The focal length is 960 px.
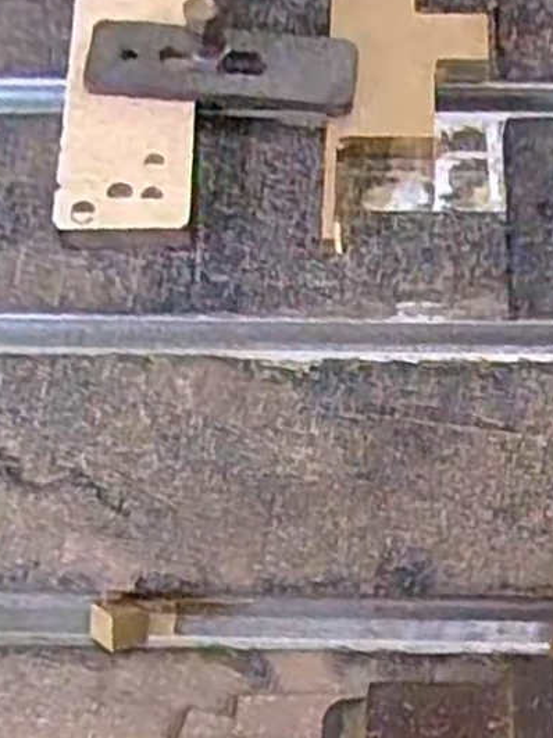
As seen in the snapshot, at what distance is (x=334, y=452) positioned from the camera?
0.320 meters

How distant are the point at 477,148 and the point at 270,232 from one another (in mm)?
85

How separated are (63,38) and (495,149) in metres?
0.174

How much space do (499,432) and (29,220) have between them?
0.187 metres

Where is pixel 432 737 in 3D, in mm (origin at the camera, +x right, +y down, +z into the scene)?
(31, 73, 185)

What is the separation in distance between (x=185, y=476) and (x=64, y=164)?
124 mm

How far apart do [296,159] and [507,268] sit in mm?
90

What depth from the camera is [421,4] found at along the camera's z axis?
39.0 cm

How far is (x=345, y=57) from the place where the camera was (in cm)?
36.4

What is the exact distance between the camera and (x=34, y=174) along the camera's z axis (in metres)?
0.376

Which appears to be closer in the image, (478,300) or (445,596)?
(445,596)

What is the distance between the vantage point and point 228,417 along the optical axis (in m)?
0.330

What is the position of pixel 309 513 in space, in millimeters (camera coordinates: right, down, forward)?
(11, 47, 312)

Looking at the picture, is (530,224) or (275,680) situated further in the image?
(530,224)

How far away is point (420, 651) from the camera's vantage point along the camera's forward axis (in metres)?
0.294

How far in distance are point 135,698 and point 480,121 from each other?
0.241 meters

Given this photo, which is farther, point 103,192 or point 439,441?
point 103,192

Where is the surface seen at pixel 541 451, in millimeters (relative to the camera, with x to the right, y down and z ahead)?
(88, 27, 313)

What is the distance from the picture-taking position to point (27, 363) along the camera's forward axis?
347mm

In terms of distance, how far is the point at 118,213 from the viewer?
0.351 meters

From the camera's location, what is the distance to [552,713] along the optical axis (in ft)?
0.593
